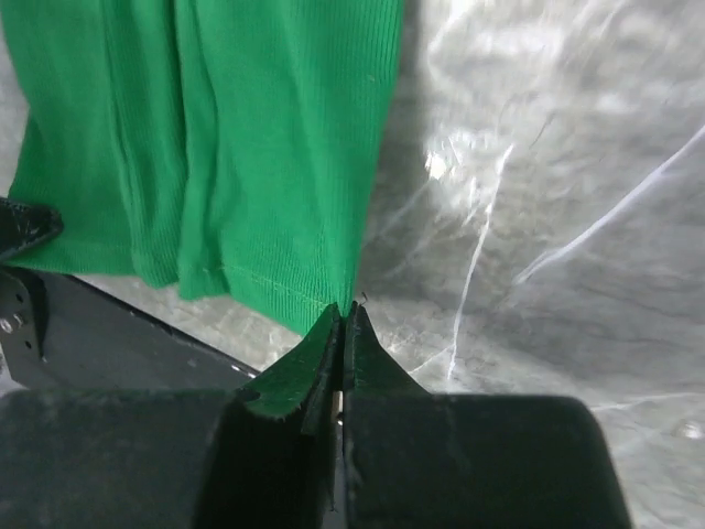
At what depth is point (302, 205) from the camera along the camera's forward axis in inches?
6.35

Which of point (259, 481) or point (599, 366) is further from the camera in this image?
point (599, 366)

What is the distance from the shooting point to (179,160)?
18.4 centimetres

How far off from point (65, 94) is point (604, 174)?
0.755 feet

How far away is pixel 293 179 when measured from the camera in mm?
160

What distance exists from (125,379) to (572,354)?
10.54 inches

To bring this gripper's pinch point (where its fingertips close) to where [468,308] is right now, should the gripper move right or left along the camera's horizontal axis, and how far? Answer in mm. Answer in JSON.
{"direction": "right", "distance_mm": 48}

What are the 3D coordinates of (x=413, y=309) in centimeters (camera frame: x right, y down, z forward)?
(2.2, 2.0, 18.2)

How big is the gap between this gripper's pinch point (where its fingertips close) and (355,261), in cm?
1.9

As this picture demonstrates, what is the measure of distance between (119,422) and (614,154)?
146 millimetres

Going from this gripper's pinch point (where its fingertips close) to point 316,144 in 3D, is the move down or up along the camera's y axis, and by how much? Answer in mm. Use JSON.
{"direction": "up", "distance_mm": 58}

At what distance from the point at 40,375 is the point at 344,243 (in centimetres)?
31.1

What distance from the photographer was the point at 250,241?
17.9 cm

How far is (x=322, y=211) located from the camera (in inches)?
5.98

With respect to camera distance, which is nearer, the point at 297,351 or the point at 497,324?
the point at 297,351

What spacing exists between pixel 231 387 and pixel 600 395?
0.603ft

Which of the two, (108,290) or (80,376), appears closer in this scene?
(108,290)

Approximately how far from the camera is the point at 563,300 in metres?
0.156

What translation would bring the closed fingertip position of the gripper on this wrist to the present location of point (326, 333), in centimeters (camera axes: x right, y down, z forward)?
(-0.4, 0.0, -3.5)

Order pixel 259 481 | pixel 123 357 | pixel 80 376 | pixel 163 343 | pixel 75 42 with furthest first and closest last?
pixel 80 376 → pixel 123 357 → pixel 163 343 → pixel 75 42 → pixel 259 481

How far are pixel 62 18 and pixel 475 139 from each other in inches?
7.29

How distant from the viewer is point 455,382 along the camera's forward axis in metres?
0.188

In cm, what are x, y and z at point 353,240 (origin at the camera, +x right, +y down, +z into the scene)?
(-0.3, -0.7, 14.8)

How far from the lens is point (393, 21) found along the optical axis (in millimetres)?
134

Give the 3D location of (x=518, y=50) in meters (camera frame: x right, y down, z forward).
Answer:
(0.048, -0.065, 0.132)

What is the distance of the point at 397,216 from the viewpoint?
0.554 ft

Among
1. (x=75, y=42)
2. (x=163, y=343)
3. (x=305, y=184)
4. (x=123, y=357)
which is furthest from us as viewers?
(x=123, y=357)
